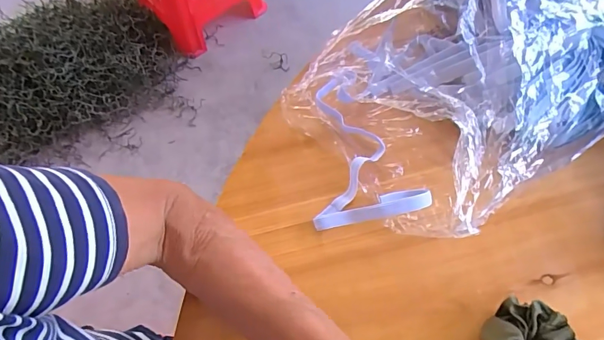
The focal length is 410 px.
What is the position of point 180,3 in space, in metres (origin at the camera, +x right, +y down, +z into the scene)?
(-0.436, -0.594, 1.486)

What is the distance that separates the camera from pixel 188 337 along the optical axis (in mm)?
329

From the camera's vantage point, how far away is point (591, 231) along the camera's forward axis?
0.35 meters

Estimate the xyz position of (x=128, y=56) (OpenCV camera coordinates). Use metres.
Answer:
(-0.602, -0.394, 1.442)

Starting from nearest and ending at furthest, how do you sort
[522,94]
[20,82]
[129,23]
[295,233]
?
[522,94]
[295,233]
[20,82]
[129,23]

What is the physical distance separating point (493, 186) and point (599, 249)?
134 millimetres

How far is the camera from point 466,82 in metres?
0.38

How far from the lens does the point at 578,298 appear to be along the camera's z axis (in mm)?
325

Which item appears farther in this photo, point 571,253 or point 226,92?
point 226,92

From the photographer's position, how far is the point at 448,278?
341 millimetres

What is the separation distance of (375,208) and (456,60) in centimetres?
16.5

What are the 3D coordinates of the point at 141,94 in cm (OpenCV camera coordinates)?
(-54.8, -25.7, 142.0)

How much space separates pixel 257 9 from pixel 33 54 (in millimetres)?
782

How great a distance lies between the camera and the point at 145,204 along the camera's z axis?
0.980ft

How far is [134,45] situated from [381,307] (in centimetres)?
142.1

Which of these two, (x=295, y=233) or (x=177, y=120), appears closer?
(x=295, y=233)

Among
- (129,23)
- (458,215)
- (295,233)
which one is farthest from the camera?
(129,23)

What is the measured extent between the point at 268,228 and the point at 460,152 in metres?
0.17

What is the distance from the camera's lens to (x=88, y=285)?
0.25 metres

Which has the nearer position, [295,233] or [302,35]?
[295,233]

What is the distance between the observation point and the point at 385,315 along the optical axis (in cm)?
33.2

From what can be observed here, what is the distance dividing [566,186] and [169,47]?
1.44 metres

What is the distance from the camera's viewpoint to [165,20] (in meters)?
1.53
